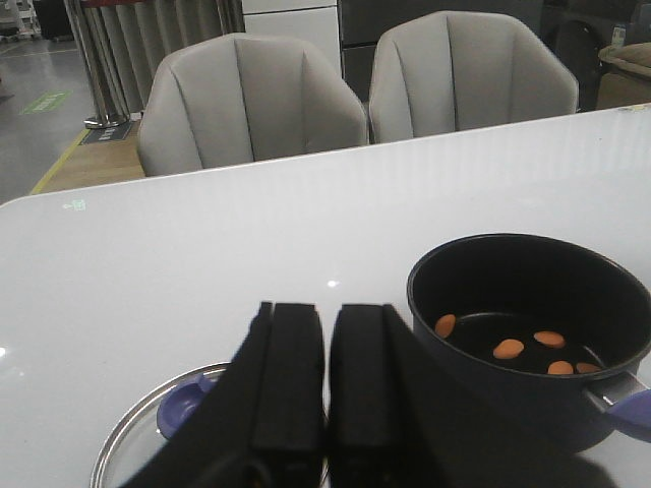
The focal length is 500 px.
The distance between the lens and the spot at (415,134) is 119.7 cm.
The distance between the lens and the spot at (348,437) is 7.8 cm.
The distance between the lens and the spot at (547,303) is 44.1 cm.
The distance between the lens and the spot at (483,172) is 77.2 cm.
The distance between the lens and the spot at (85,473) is 37.0 cm.
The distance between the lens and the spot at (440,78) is 119.9 cm.
